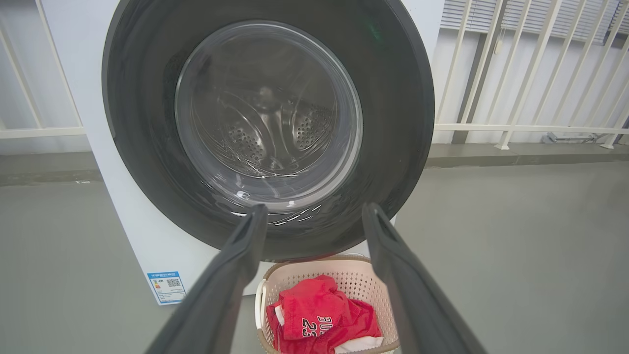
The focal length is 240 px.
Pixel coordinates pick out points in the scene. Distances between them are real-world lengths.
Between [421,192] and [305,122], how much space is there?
0.96m

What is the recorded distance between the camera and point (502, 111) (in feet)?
5.45

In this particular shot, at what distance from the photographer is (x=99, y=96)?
1.211 feet

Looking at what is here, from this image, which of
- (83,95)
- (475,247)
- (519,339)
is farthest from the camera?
(475,247)

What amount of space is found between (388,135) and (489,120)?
5.560 feet

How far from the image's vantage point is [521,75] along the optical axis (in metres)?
1.55

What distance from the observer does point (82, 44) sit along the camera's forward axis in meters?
0.33

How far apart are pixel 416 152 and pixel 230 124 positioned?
350mm

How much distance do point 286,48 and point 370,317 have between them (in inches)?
23.99

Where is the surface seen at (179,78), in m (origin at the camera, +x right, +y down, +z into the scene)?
(-0.223, -0.183, 0.382)

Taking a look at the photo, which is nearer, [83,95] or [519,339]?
[83,95]

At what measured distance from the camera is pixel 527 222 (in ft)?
3.44

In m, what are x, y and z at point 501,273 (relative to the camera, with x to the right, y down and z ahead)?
(0.620, 0.277, 0.790)

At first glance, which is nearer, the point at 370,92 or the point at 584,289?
the point at 370,92

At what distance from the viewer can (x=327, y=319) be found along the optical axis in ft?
1.50

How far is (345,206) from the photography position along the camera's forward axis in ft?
1.59

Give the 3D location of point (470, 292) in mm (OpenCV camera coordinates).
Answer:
(464, 309, 717)

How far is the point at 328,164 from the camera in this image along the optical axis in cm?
50.9

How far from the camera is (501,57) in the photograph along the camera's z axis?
1513mm

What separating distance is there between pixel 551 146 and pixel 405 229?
1.77 metres

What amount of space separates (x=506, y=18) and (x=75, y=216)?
248.4cm

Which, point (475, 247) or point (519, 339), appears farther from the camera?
point (475, 247)

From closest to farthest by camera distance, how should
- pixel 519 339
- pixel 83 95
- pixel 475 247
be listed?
pixel 83 95, pixel 519 339, pixel 475 247
